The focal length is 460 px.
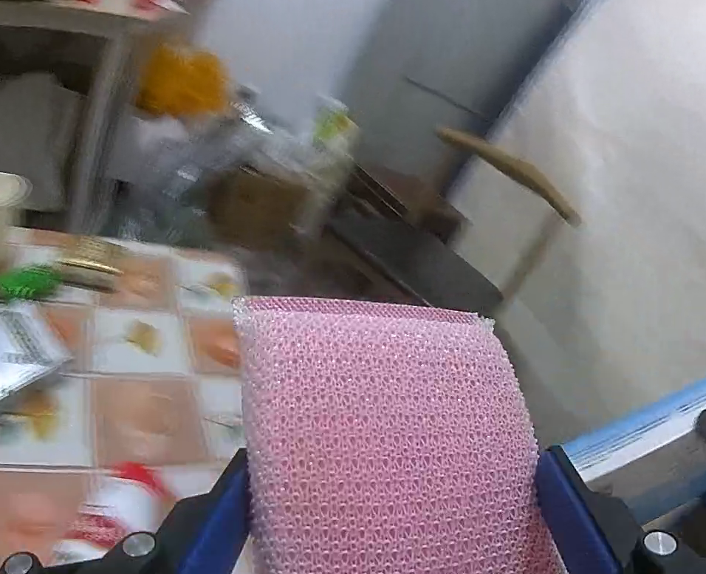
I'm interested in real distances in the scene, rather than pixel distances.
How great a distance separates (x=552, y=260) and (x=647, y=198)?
0.378 m

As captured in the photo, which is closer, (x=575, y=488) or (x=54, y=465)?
(x=575, y=488)

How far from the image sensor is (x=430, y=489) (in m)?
0.102

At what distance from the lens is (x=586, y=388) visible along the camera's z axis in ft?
3.839

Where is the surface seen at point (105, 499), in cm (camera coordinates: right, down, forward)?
(-15.1, 11.9, 21.9)

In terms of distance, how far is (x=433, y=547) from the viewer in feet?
0.306

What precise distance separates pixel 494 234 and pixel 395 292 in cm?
83.4

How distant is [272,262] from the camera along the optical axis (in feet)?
5.353

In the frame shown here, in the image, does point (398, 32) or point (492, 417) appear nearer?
point (492, 417)

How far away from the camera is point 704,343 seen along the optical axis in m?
0.909

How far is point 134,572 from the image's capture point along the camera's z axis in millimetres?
61

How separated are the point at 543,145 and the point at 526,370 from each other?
822 mm

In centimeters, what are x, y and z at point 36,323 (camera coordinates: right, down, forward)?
(-27.7, 2.2, 32.6)

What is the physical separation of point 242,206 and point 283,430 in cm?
151.5

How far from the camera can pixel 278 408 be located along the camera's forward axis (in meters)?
0.108

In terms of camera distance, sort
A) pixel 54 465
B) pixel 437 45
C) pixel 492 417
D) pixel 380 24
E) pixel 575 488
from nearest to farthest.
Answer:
pixel 575 488 → pixel 492 417 → pixel 54 465 → pixel 437 45 → pixel 380 24

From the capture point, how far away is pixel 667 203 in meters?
1.080
